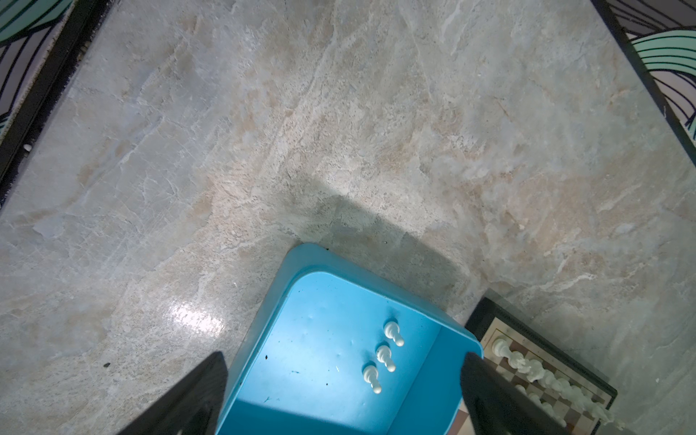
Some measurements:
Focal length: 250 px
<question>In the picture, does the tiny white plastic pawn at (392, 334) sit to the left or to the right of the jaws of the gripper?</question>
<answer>Right</answer>
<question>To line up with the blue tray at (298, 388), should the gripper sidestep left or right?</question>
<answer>Left</answer>
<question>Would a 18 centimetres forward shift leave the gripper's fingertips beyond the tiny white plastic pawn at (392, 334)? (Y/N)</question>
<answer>Y</answer>
